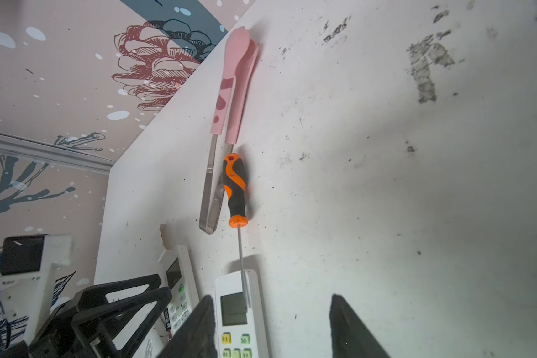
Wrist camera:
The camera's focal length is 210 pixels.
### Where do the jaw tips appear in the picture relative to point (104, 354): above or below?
above

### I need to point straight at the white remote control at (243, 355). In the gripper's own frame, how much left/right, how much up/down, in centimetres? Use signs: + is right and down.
[-2.3, 11.4]

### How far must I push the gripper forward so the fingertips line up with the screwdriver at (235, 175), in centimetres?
14.5

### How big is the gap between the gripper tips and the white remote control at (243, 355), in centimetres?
12.2

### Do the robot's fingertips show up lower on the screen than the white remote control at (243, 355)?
no

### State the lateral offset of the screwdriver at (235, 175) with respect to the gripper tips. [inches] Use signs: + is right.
-1.5

